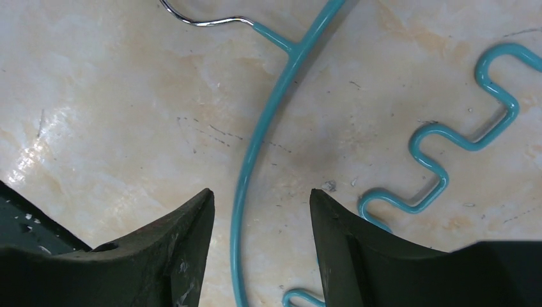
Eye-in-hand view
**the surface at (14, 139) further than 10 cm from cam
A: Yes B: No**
A

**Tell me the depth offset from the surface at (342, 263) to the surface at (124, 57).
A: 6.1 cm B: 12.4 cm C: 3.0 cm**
A

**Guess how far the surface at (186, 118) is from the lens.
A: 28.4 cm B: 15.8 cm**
B

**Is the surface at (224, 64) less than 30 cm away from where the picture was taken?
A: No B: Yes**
B

